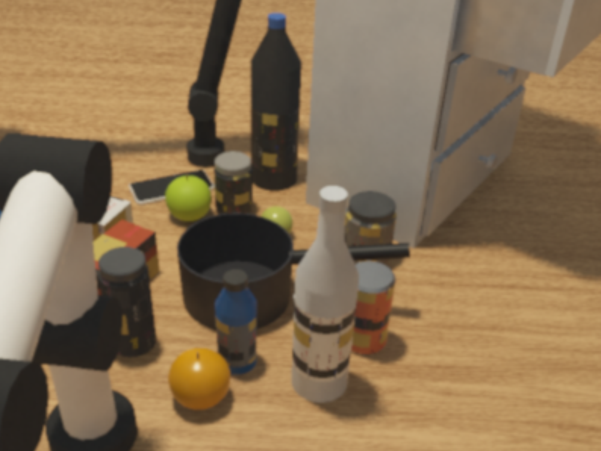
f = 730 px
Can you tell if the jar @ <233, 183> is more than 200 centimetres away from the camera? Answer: no
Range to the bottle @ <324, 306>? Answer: 85.3 centimetres
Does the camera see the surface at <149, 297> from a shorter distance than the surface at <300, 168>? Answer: yes
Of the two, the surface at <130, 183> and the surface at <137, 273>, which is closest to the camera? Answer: the surface at <137, 273>
